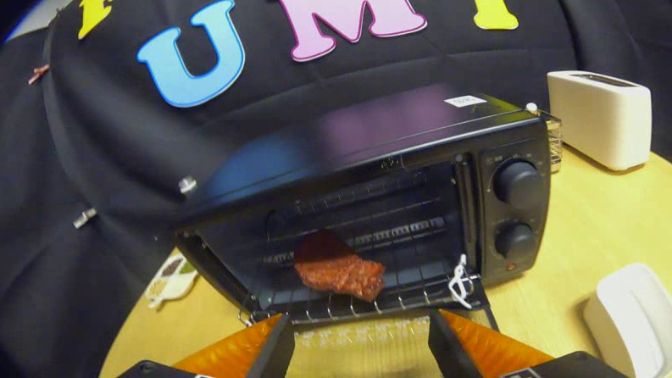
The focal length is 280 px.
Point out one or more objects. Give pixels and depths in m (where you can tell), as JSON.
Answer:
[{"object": "wire rack", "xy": [361, 302]}, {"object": "open toaster oven", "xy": [391, 204], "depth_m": 0.355}, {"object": "white toaster", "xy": [600, 119]}, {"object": "counter", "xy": [619, 228]}, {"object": "food", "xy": [338, 269], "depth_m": 0.223}, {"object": "white dish", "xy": [636, 322]}]

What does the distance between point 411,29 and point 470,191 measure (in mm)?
629

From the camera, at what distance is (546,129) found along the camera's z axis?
0.144 m

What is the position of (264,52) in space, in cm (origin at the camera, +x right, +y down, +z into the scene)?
(-18.6, -39.8, 61.2)

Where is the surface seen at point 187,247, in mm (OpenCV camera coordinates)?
(-138, 59, 225)

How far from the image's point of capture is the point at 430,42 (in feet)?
1.950

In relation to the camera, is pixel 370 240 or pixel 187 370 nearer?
pixel 187 370

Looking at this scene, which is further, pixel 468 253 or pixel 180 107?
pixel 180 107

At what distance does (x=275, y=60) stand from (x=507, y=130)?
2.086 ft

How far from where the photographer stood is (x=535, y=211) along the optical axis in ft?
0.584

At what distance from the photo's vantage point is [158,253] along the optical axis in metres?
0.763

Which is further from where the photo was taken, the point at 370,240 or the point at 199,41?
the point at 199,41

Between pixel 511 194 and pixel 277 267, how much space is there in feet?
0.916

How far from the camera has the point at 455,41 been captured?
0.587 m

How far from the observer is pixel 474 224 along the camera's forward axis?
192 millimetres

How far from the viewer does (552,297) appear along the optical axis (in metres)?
0.185

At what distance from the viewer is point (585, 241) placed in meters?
0.216

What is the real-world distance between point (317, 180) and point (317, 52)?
1.929 feet
